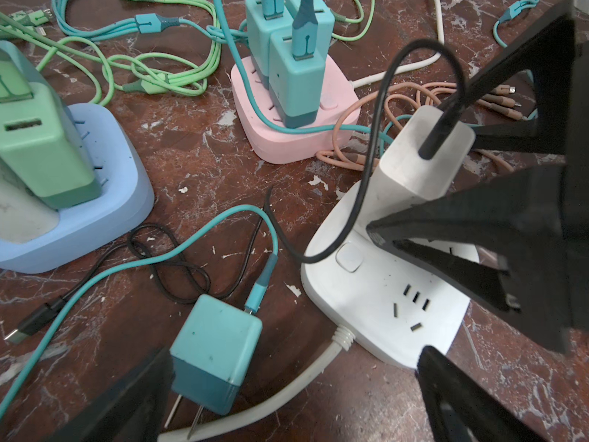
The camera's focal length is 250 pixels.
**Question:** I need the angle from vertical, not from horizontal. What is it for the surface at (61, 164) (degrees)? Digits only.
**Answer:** 1

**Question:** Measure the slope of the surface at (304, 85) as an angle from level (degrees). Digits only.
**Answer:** 89

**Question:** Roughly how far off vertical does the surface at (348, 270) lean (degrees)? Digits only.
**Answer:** 83

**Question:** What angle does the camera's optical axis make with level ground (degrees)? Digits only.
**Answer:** 65

